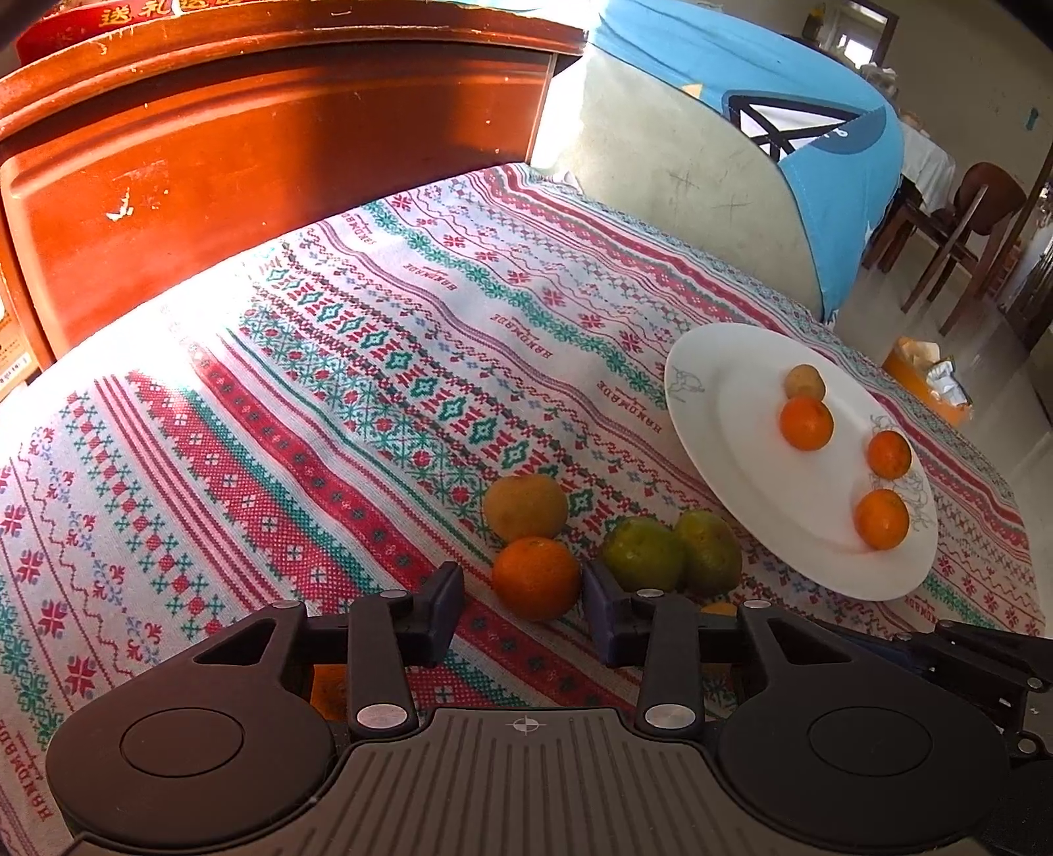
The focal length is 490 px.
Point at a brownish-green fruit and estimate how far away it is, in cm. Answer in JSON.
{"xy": [642, 551], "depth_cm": 16.4}
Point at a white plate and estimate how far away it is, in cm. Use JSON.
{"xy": [725, 373], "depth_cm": 27.3}
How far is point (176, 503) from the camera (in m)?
0.154
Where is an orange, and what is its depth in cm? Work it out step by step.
Position in the image: (535, 577)
Edge pixels: (511, 543), (562, 613)
Apparent size = √((562 - 511)² + (613 - 543)²) = 87 px
Real size ≈ 2.9 cm
Distance = focal length · real size / apparent size = 490 · 2.9 / 87 = 16.3 cm
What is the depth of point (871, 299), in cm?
153.5
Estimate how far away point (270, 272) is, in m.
0.241
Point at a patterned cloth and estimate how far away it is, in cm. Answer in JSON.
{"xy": [301, 423], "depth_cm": 18.8}
